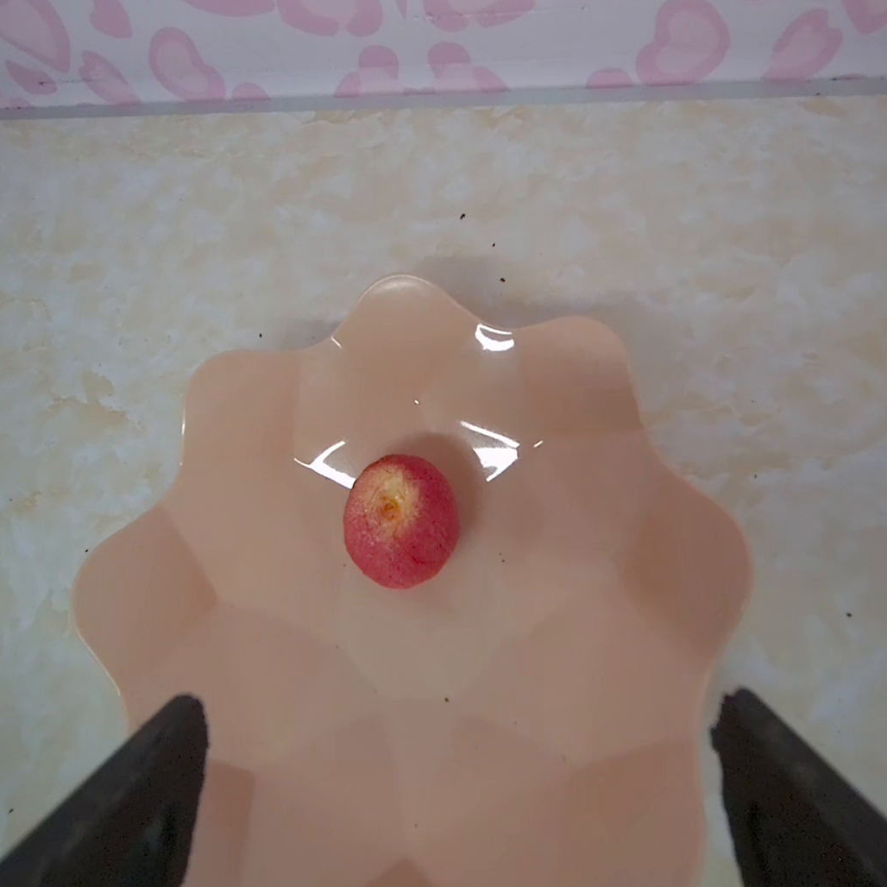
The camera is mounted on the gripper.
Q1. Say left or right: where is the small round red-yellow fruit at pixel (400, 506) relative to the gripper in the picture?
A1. Left.

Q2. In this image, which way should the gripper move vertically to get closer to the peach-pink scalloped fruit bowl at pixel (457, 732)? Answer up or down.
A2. Down.

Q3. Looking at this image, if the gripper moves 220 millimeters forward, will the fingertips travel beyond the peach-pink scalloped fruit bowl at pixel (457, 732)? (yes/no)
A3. Yes.

